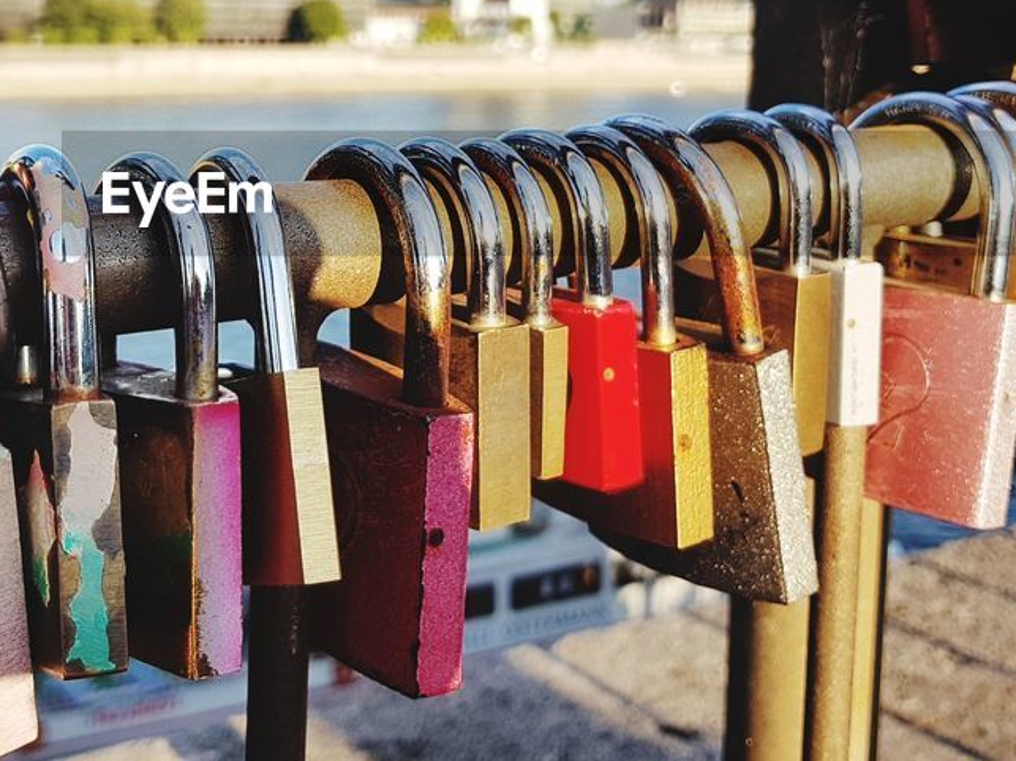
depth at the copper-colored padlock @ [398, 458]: 37.7 cm
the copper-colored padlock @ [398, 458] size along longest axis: 9.6 cm
